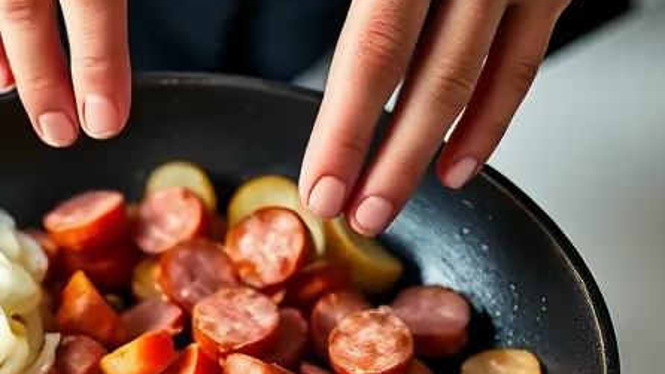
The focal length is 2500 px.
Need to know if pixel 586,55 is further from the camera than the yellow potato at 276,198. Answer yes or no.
yes
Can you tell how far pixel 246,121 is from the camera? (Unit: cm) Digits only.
85.1
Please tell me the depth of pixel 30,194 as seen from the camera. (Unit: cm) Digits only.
85.6
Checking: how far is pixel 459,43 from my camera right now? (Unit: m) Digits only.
0.742
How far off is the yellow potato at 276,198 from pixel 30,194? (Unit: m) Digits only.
0.084
